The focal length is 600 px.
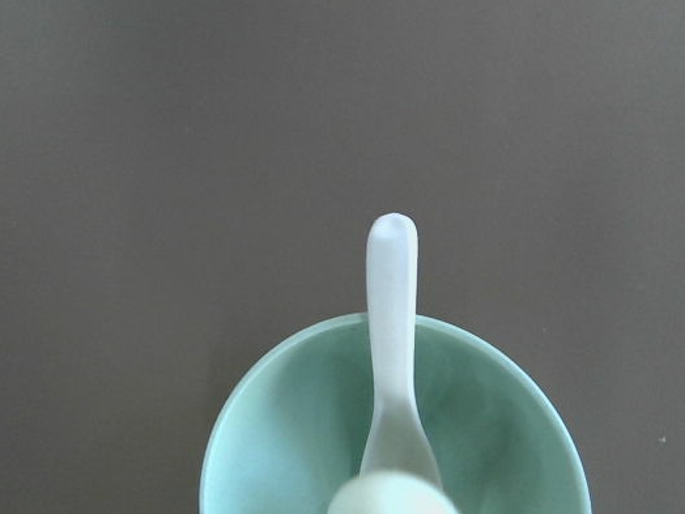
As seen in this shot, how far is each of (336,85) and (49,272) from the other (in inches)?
6.77

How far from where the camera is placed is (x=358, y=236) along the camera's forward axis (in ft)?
0.902

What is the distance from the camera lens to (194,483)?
278 mm

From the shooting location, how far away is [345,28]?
0.938 ft

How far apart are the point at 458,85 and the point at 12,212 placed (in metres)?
0.234

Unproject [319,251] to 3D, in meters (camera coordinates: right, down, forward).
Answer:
(-0.011, -0.002, 0.278)

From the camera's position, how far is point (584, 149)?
259mm

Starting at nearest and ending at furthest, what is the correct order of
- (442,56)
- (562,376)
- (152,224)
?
(562,376) < (442,56) < (152,224)

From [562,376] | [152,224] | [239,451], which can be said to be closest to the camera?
[239,451]

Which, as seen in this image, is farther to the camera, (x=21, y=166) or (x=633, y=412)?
(x=21, y=166)

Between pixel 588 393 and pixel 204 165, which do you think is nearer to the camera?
pixel 588 393

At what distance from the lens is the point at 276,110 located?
289 millimetres

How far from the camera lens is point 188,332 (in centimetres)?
28.6

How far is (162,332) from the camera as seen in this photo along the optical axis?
0.947 feet

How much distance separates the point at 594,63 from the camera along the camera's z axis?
262 mm

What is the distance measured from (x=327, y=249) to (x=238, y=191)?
0.052 metres

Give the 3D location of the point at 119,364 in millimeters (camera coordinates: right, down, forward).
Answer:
(-108, 52, 292)

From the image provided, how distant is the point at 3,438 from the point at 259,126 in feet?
0.659

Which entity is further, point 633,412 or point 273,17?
point 273,17

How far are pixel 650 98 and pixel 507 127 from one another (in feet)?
0.194

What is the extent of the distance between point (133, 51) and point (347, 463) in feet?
0.744

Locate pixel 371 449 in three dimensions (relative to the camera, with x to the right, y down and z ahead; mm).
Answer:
(11, 75, 239)

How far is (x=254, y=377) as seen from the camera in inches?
8.81
